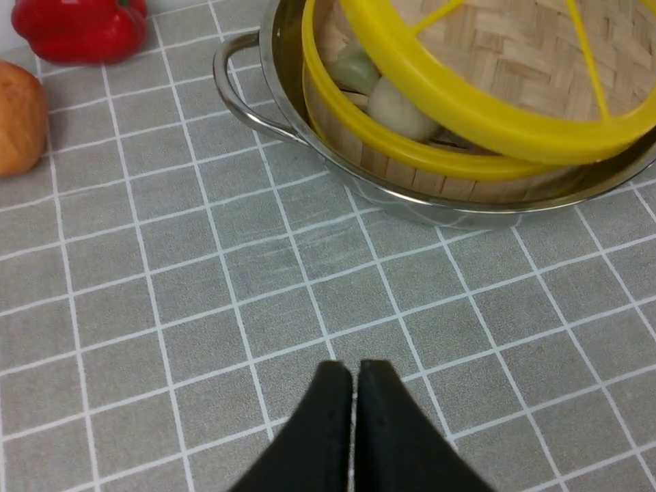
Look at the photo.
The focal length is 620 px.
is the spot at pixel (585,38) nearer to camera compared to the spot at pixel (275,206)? yep
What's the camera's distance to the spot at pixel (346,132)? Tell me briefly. 37.6 cm.
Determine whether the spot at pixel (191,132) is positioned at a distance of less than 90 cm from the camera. yep
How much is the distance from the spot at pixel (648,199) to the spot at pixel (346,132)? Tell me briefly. Roughly 21.8 cm.
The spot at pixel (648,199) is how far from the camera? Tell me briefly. Estimated at 42.4 cm.
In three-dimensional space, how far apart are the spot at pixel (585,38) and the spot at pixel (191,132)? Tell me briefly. Best guess: 26.7 cm.
